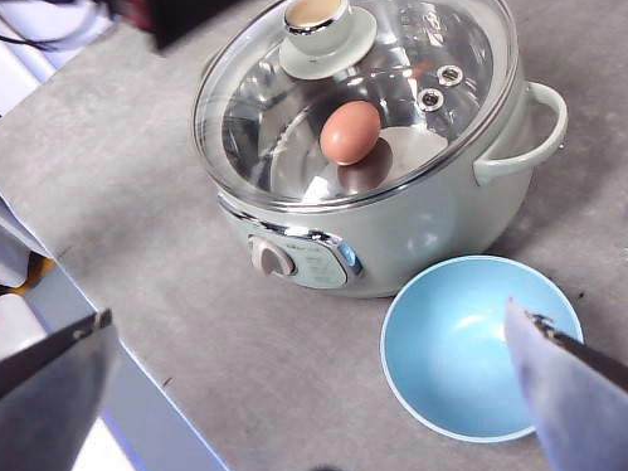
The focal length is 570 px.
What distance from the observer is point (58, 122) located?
29.80 inches

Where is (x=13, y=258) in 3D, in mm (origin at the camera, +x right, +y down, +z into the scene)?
(-894, 69, 1706)

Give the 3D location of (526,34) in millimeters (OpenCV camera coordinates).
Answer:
(210, -199, 555)

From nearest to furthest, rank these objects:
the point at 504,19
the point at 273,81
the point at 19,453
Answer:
the point at 19,453
the point at 504,19
the point at 273,81

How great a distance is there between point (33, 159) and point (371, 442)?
57.1 cm

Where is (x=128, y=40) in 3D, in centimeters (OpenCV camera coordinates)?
(-26.8, -28.2, 81.7)

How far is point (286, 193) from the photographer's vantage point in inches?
18.82

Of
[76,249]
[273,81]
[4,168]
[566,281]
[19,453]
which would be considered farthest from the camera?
[4,168]

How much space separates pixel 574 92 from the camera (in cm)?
49.8

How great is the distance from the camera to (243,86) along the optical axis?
18.31 inches

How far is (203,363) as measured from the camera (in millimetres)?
478

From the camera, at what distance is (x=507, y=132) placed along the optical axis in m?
0.35

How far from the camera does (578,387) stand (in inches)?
4.09

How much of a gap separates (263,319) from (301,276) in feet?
0.30

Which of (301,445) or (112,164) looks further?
(112,164)

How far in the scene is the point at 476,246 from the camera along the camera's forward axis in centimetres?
40.4

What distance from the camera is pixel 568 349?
110 millimetres

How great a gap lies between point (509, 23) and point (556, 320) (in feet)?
0.63

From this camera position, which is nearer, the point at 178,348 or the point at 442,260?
the point at 442,260

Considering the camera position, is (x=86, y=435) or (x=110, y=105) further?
(x=110, y=105)

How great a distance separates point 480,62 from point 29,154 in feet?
1.96

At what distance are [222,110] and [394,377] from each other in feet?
0.79

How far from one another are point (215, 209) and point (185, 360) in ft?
0.52
